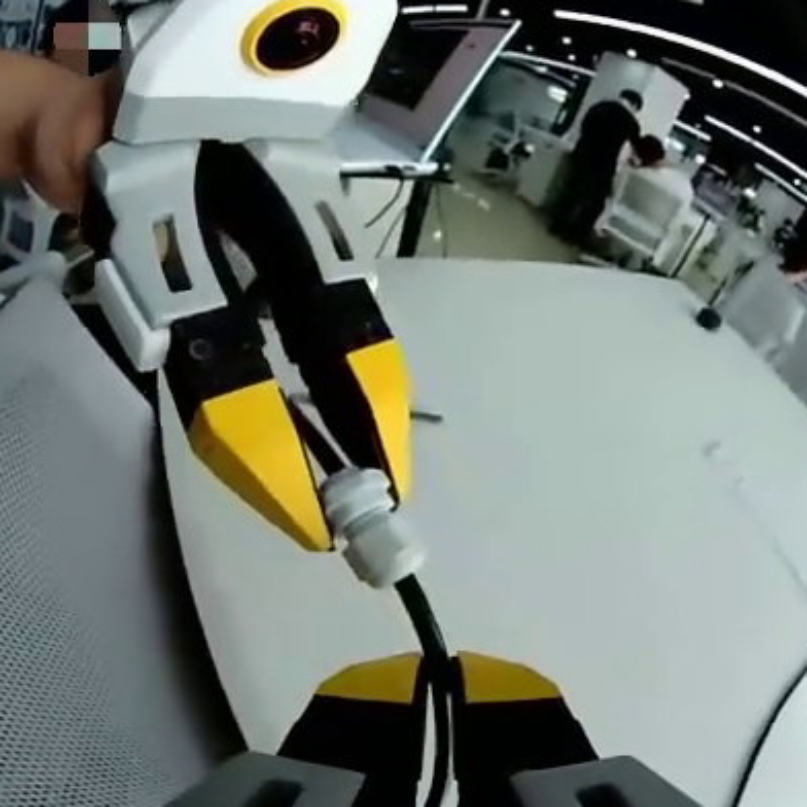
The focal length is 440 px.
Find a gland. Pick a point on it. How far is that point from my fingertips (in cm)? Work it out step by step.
Where the fingertips would meet: pixel (439, 642), depth ≈ 12.5 cm
Gland: pixel (373, 532), depth ≈ 10.9 cm
Ahead = object depth − fingertip depth = 10.9 − 12.5 = -1.6 cm
Right of the fingertips ≈ -1.7 cm
Down from the fingertips ≈ -3.9 cm
Total distance = √(ahead² + right² + down²) = √((-1.6)² + (-1.7)² + (-3.9)²) = 4.5 cm
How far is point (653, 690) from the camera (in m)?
0.263
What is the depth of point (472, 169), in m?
3.898
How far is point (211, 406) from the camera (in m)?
0.090
